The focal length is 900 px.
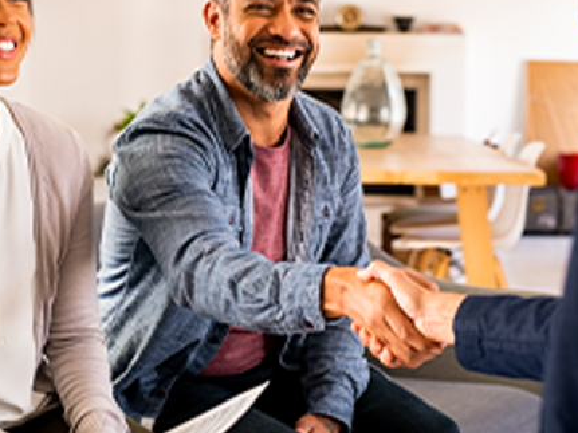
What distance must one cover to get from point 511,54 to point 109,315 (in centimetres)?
534

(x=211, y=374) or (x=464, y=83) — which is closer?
(x=211, y=374)

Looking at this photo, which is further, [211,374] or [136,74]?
[136,74]

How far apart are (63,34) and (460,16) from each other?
2.85 m

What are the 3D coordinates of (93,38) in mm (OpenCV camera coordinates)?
(-1384, -1263, 6403)

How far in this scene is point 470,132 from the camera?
6.59 m

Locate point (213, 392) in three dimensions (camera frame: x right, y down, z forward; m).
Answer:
(-0.13, 0.31, 1.60)

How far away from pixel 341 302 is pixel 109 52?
5.40 m

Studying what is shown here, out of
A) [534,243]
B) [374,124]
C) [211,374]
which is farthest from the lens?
[534,243]

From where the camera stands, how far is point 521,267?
549cm

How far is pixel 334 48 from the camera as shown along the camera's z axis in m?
6.38

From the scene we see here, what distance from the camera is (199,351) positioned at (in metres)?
1.62

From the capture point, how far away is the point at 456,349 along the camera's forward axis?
1.11 m

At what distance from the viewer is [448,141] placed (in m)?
4.47

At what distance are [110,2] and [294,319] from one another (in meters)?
5.44

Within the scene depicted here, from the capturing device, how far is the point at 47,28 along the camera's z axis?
6370 millimetres

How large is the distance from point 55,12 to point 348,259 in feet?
16.7

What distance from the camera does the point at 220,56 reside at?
5.76 ft

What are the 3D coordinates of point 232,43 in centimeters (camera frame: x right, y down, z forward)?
(-11, -33, 174)

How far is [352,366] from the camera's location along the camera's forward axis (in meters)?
1.68

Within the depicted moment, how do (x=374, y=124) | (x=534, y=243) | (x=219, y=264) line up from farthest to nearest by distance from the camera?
(x=534, y=243)
(x=374, y=124)
(x=219, y=264)

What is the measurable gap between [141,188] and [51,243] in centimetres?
17
